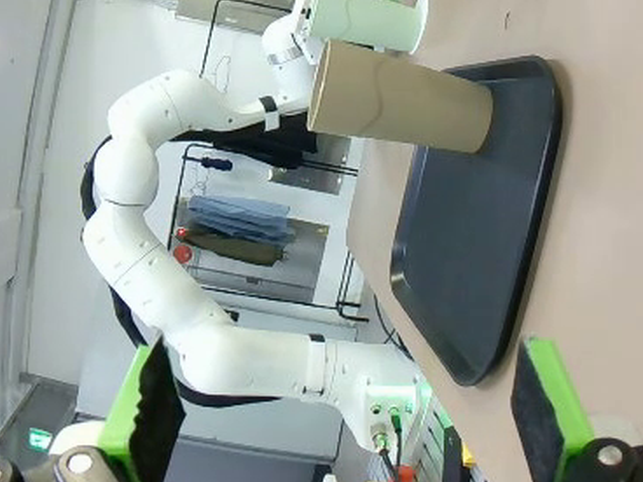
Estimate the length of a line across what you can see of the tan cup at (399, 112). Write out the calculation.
Real size ≈ 6.9 cm
Edges: (394, 140), (410, 63)
Size in pixels = sqrt((410 - 394)^2 + (140 - 63)^2) = 79 px
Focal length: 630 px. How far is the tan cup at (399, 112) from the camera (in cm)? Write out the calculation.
Depth = focal length * real size / size in pixels = 630 * 6.9 / 79 = 55.0 cm
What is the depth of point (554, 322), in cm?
38.8
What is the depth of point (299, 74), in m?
1.132
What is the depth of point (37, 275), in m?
4.176
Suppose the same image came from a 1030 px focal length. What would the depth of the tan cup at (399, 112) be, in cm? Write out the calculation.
Depth = focal length * real size / size in pixels = 1030 * 6.9 / 79 = 90.0 cm
